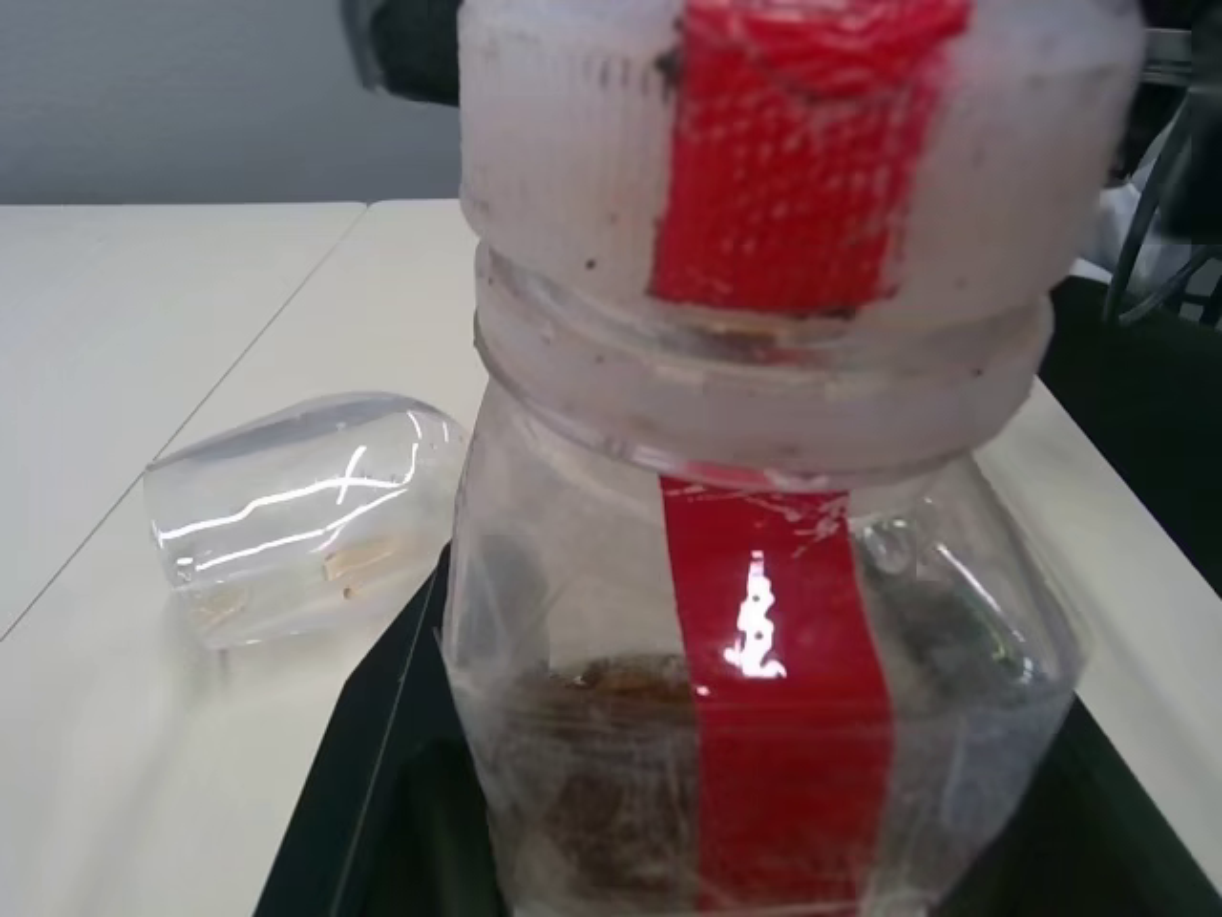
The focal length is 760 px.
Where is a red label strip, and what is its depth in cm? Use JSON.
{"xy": [808, 100], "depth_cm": 7.6}
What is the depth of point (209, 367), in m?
0.376
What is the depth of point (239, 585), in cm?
21.2
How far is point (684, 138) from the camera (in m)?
0.079
